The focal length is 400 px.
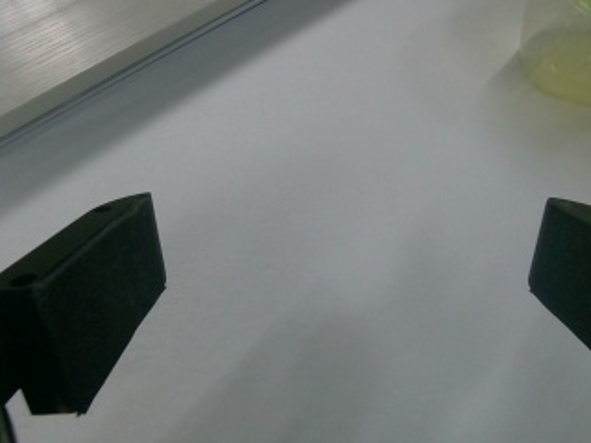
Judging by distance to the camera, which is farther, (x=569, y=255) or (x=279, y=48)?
(x=279, y=48)

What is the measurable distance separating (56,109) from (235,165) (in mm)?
102

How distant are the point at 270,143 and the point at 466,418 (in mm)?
138

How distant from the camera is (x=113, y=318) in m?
0.078

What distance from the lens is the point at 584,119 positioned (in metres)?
0.187

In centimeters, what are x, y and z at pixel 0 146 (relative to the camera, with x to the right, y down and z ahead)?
(-14.3, -3.6, 20.3)

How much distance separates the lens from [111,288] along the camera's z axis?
7.8 centimetres

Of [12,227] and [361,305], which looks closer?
[361,305]

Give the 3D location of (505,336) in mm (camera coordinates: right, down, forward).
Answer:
(73, 40, 134)

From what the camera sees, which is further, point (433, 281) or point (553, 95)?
point (553, 95)

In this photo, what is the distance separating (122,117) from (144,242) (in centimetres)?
14.4

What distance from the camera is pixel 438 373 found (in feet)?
0.426

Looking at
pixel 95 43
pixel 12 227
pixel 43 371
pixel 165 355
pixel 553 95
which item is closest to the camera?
pixel 43 371

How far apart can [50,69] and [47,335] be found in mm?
199

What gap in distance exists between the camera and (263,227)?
16.7 cm

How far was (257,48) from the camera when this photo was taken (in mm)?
234

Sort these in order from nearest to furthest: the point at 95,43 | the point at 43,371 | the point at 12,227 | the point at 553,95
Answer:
the point at 43,371 → the point at 12,227 → the point at 553,95 → the point at 95,43

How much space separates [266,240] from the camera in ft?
0.535

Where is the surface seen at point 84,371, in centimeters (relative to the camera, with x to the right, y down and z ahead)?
(-3.5, 2.5, 6.9)

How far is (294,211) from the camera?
170mm

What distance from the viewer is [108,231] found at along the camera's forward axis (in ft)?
0.257

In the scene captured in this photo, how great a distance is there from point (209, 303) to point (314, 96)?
119 millimetres

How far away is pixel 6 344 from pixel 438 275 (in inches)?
5.12
